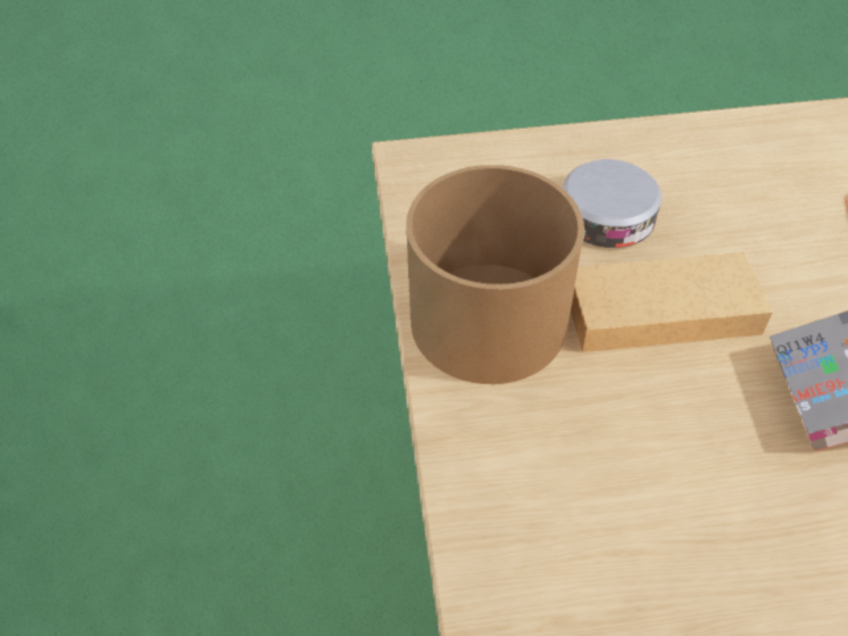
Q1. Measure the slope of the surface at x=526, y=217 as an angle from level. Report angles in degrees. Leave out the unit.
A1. 90

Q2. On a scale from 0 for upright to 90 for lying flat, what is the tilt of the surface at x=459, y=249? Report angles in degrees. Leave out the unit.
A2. 0

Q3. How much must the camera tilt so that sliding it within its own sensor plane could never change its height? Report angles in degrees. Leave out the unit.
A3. 40

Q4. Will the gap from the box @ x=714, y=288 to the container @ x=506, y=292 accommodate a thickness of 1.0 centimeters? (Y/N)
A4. N

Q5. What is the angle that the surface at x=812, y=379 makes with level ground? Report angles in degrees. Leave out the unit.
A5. 26

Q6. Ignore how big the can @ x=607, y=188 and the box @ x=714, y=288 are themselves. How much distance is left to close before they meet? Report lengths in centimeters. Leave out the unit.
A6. 3.8

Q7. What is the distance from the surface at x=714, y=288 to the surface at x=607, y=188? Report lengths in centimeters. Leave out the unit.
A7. 13.1

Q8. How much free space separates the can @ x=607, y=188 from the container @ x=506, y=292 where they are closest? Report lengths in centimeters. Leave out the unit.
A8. 5.6

